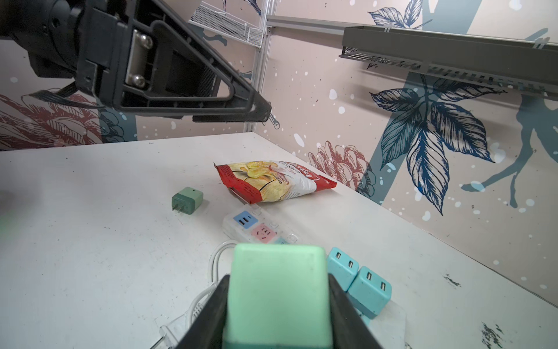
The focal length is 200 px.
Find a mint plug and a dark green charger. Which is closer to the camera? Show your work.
Mint plug: at (276, 290), depth ≈ 7.6 cm
Dark green charger: at (187, 200), depth ≈ 36.5 cm
Compare the depths: 7.6 < 36.5
Answer: mint plug
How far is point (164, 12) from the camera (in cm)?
10.9
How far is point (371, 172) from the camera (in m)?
0.642
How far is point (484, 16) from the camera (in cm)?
43.5
